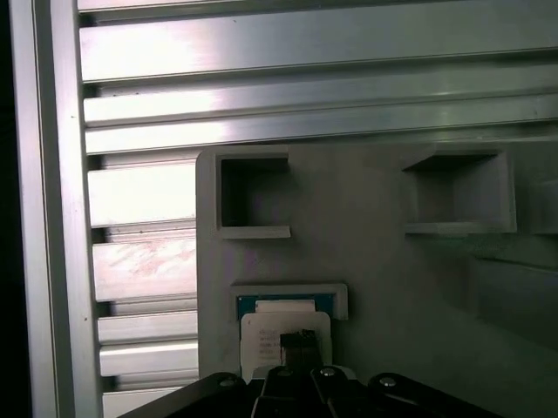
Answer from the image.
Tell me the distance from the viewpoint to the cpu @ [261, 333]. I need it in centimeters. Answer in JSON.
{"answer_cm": 16.3}
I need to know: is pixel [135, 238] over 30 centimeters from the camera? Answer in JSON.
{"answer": false}
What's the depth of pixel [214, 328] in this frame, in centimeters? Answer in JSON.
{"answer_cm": 17.8}
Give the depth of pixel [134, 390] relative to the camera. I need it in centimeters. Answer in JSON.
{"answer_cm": 18.4}
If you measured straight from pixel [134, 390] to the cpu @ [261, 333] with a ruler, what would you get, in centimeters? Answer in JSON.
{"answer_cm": 8.2}
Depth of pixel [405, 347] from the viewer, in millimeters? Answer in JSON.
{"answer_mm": 179}
